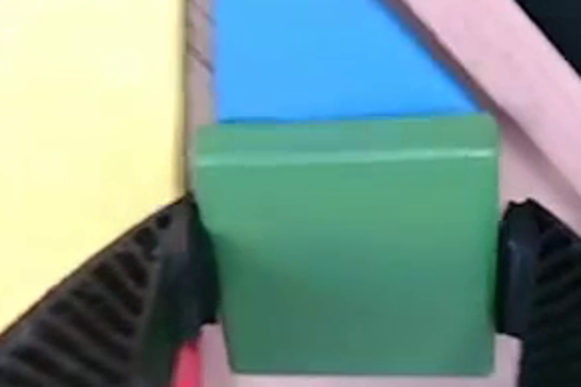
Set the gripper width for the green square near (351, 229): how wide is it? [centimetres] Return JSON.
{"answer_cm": 3.5}

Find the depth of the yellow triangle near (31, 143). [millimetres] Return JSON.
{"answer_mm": 119}

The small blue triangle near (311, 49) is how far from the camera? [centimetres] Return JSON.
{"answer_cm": 11.4}

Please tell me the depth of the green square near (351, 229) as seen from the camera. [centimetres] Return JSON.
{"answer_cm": 11.4}

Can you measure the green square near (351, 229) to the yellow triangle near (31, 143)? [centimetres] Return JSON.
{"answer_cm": 4.3}

